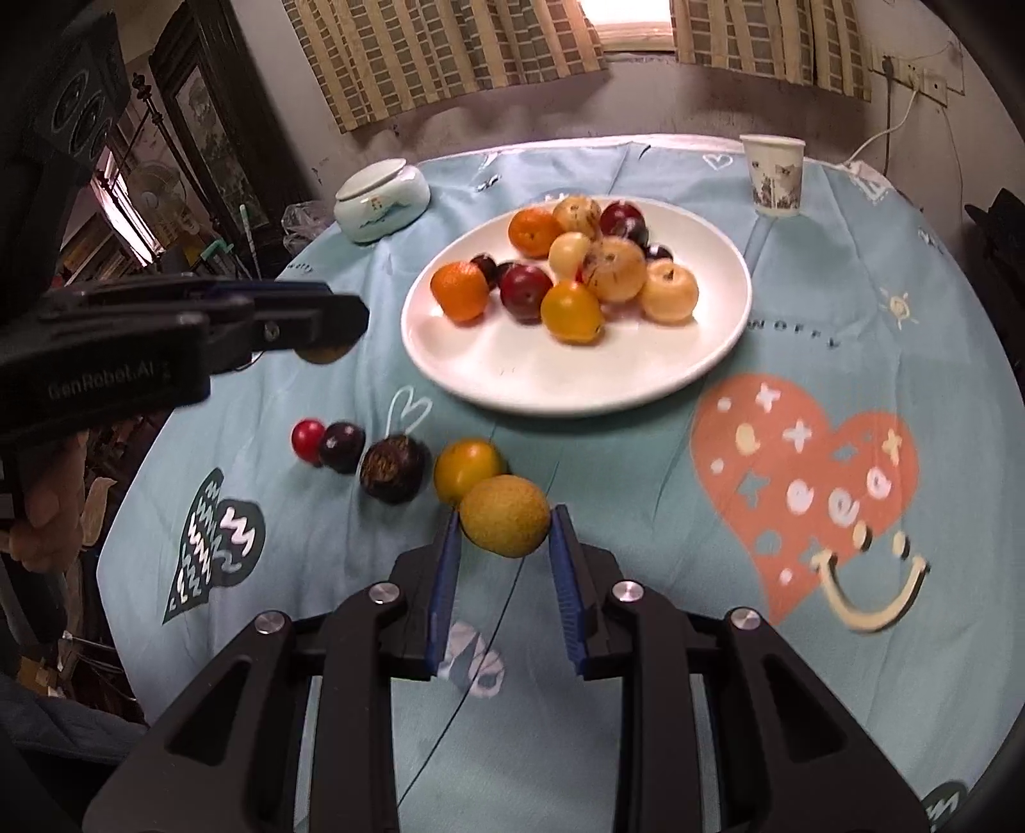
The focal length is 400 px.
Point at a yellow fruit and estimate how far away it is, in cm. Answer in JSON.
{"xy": [505, 524], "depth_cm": 11.6}
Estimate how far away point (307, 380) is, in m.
0.325
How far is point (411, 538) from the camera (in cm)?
21.0
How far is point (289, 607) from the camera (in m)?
0.199
